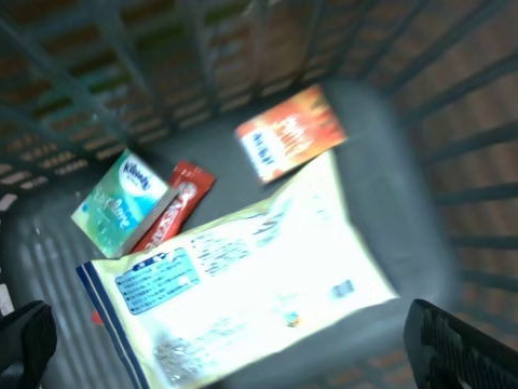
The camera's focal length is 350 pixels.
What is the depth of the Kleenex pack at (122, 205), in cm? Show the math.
Real size ≈ 7.2 cm
Endpoints: (93, 241), (151, 171)
Size in the image = √((151 − 93)² + (241 − 171)²) = 91 px
Depth = focal length × real size / size in the image = 350 × 7.2 / 91 = 27.7 cm
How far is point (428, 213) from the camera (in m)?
0.296
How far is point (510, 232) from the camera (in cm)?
22.4
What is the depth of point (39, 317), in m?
0.088
